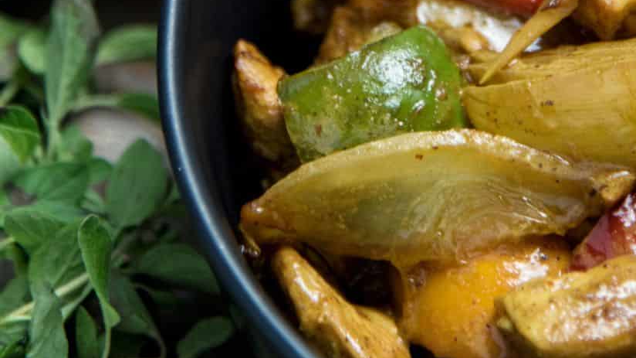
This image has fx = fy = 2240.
Can you tell how far the green bell pepper piece located at 373,94 is from the camera? Reply in plain English. Depth: 30.8 cm.
Can you tell how far the green oregano leaf located at 69,46 is from the camera? Reply in plain English. Depth: 39.0 cm.
Can you tell how far the spot at pixel 107,69 is from the camera? Reply in plain English. Depth: 41.5 cm.
